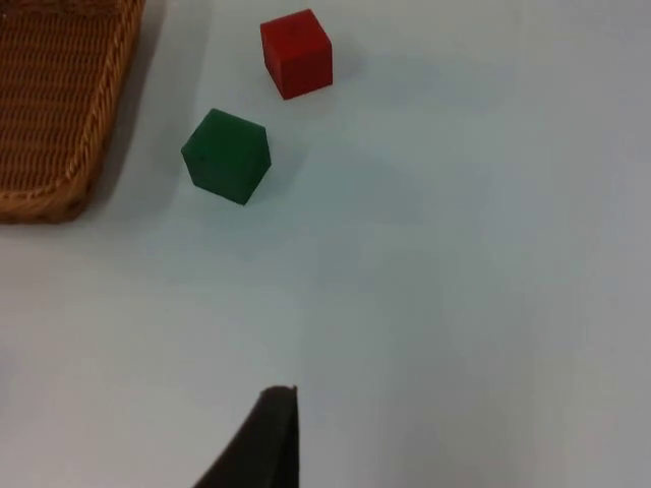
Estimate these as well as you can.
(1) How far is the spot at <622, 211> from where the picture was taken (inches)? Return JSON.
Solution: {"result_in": 20.0}
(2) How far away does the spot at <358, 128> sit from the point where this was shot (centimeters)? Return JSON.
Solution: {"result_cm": 55.4}
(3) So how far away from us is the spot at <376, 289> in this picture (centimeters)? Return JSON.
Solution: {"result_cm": 47.8}
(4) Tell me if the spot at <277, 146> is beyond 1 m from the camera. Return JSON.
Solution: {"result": false}
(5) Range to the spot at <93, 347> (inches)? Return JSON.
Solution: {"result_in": 18.1}
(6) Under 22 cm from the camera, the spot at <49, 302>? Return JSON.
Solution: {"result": false}
